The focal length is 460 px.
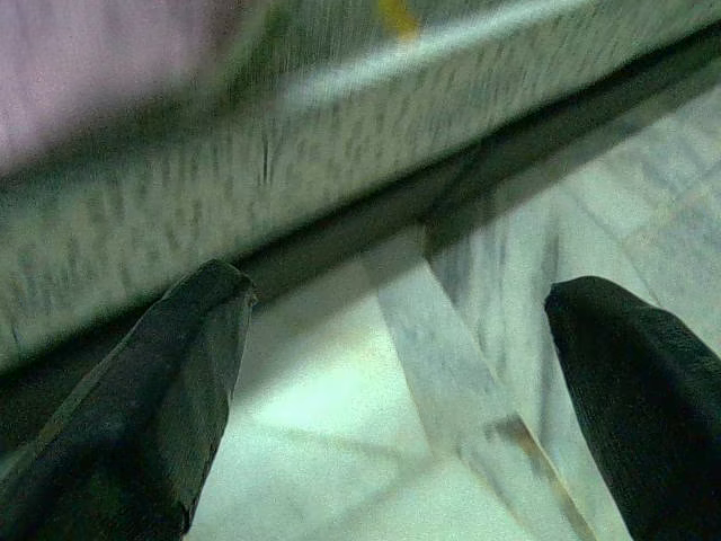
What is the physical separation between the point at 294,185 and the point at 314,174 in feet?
0.04

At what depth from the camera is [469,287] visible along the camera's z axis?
661mm

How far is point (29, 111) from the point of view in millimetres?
120

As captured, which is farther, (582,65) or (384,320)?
(384,320)

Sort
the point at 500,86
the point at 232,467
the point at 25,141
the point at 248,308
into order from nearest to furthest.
the point at 248,308 → the point at 25,141 → the point at 500,86 → the point at 232,467

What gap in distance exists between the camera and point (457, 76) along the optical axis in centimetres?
23.6

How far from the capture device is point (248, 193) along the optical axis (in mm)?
220

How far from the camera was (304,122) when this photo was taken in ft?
0.63

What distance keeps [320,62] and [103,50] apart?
75mm

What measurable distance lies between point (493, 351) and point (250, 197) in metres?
0.50

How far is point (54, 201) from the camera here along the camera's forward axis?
14.7 centimetres

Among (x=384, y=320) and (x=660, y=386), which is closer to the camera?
(x=660, y=386)

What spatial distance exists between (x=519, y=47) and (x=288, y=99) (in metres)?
0.15

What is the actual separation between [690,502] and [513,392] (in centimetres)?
59.6

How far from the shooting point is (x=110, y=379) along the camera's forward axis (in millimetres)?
60

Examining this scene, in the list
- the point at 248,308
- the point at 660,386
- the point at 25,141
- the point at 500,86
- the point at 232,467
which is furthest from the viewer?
the point at 232,467

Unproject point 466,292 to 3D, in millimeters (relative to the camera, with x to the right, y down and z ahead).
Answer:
(151, 35, 658)

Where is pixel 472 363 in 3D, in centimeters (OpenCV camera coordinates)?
(15.0, 12.9, 62.0)

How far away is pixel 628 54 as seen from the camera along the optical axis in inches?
19.16

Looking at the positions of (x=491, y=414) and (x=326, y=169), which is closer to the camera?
(x=326, y=169)

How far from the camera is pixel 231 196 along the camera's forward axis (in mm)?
213

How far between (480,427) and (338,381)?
0.19 metres

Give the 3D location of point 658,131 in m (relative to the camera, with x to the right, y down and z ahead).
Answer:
(0.556, -0.257, 0.859)
